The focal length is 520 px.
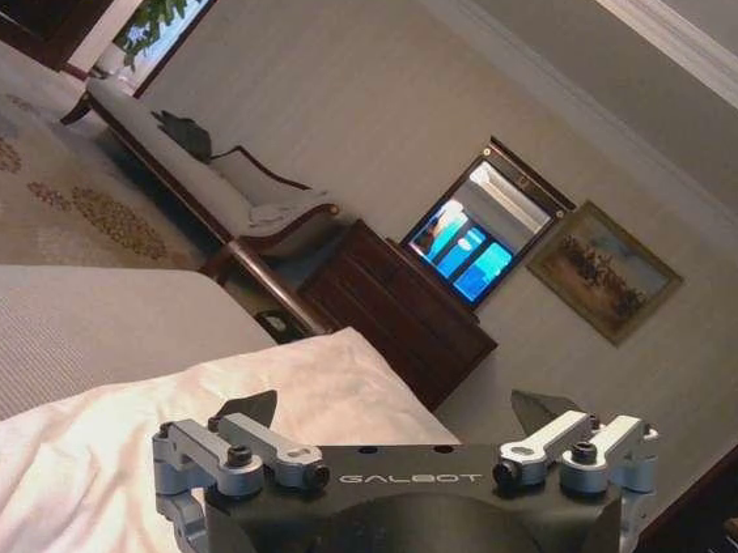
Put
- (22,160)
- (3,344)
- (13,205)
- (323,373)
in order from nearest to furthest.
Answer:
(3,344), (323,373), (13,205), (22,160)

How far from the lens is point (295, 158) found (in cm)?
380.4

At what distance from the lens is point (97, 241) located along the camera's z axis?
7.932ft

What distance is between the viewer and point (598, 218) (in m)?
3.435

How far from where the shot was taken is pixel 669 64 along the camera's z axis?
2540mm

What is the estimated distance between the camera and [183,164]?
3.247 meters

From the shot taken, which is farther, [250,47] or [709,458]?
[250,47]

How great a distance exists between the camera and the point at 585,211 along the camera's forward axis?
3449mm

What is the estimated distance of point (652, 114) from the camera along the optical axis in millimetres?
3006

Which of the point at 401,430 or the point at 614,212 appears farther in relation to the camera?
the point at 614,212

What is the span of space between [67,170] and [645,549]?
413.5cm

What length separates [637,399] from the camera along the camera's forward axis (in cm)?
337.3

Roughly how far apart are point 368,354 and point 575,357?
2.268 m

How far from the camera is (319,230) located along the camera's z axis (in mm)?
3252

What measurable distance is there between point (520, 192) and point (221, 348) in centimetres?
266.8

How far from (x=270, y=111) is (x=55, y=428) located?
11.828 ft

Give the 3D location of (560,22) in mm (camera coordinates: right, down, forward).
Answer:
(1088, -1443, 2930)

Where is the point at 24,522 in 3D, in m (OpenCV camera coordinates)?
(-0.293, 0.209, 0.431)

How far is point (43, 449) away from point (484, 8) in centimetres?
371.6

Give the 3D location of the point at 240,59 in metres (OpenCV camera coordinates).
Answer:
(-0.975, -1.642, 3.895)

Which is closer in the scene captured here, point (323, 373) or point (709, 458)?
point (323, 373)

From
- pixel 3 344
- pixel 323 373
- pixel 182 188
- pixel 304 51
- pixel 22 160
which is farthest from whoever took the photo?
pixel 304 51

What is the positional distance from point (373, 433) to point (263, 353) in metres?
0.307
